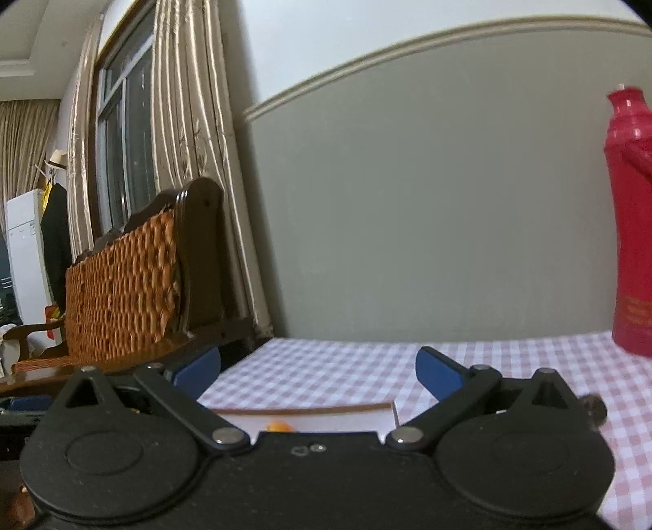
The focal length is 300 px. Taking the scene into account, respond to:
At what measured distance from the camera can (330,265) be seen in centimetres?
62.6

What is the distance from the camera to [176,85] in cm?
68.1

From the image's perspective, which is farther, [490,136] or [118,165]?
[118,165]

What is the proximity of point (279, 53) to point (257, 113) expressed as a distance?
18.0 centimetres

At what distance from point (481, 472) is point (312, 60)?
74.9 cm

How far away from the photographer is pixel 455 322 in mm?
501

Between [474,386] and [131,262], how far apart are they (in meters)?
0.883

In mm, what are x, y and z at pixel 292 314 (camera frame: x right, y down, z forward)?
(-59, 92, 709)

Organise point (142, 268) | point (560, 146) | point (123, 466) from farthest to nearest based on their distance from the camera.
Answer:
point (142, 268), point (560, 146), point (123, 466)

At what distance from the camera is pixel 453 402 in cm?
6.8

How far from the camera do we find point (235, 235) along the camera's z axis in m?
0.683

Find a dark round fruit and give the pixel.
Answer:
(593, 406)

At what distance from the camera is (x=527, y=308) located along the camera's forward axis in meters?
0.423

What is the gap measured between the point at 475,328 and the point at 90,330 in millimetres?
1336

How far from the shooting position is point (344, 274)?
612 mm

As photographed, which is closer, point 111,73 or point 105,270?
point 105,270

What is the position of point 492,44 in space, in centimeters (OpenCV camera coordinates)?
(30.7, -40.6, 34.9)

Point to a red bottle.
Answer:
(630, 220)

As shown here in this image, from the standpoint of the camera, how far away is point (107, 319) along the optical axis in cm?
86.1
